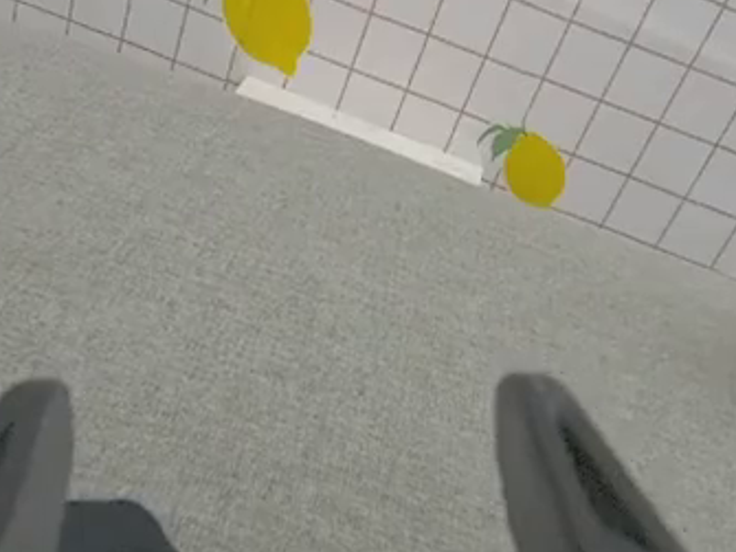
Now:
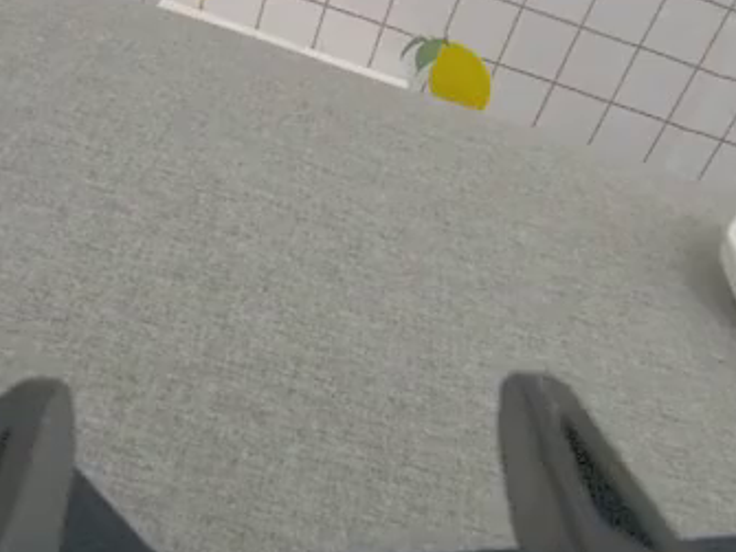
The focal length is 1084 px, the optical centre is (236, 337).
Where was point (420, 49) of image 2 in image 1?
[497, 137]
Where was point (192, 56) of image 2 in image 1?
[291, 154]
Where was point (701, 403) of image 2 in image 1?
out of view
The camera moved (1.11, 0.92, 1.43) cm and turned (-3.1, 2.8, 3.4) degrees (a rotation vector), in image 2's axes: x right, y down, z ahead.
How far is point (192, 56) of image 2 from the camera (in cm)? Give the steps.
Match in image 1: (291, 154)
Lens distortion: small
With the camera's turn undone = (291, 154) rotated by (3.1, -2.8, -3.4) degrees = (225, 92)
Parallax in y = 92 - 56 = 36 px
Pixels from centre = 92 - 337 = -245 px
Depth = (focal length × move down - pixels from centre × move ahead) / parallax = (1084 × 0.92 - (-245) × 1.43) / 36 = (997.28 - (-350.35)) / 36 = 1347.63 / 36 = 37.4 cm
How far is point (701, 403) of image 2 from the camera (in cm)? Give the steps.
Match in image 1: out of view, so can't triangulate
Depth by eye ≈ 26.9 cm
